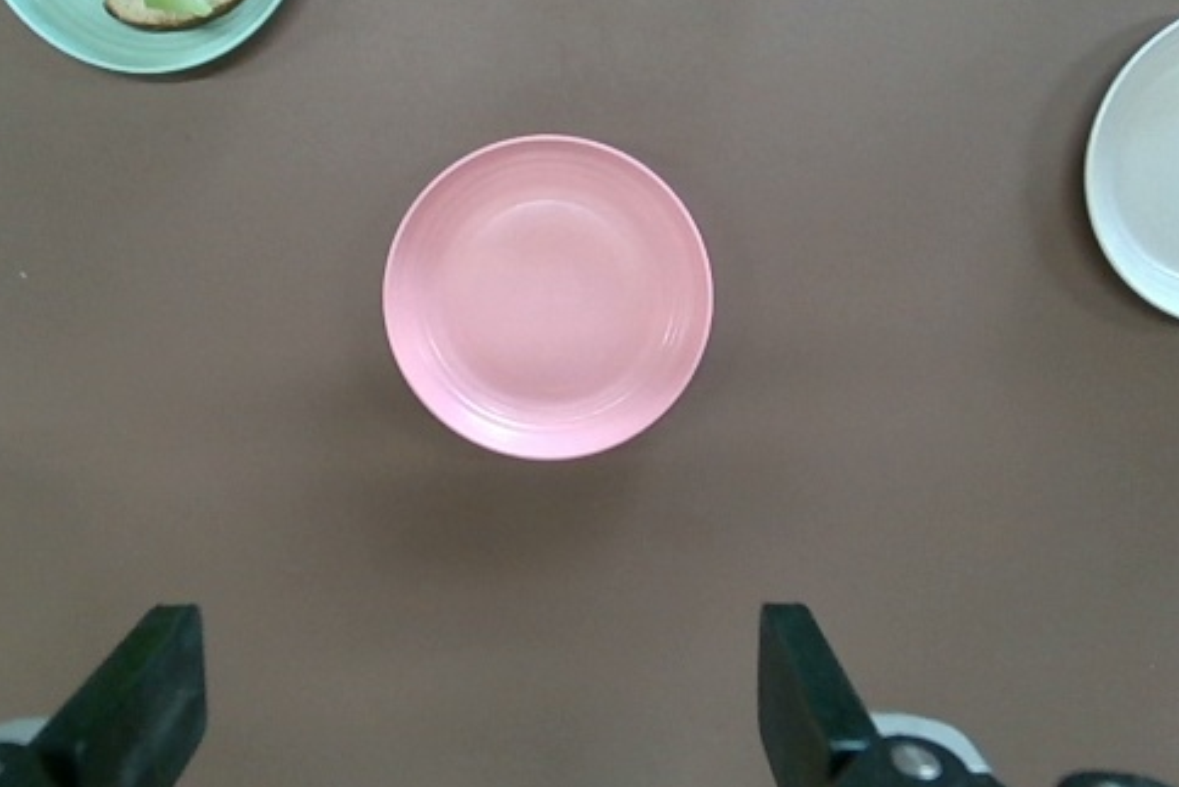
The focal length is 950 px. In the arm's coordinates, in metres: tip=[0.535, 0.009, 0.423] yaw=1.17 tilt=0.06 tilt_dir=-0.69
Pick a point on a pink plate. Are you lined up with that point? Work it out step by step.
Pink plate: at (546, 296)
Going straight down, the gripper lands at: (540, 266)
Offset right in the picture: about 0.005 m
Offset up in the picture: about -0.019 m
Picture right, in the arm's axes = (cos(yaw), sin(yaw)) = (cos(1.17), sin(1.17)) = (0.390, 0.921)
Picture up, in the arm's axes = (-sin(yaw), cos(yaw)) = (-0.921, 0.390)
Move = offset right * picture right + offset up * picture up = 0.005 * (0.390, 0.921) + (-0.019) * (-0.921, 0.390) = (0.019, -0.003) m
Goal = tip + move = (0.535, 0.009) + (0.019, -0.003) = (0.554, 0.006) m
Distance to move = sqrt(0.019^2 + (-0.003)^2) = 0.019 m
Lined up (within 0.02 m)? 0.019 < 0.02, so yes
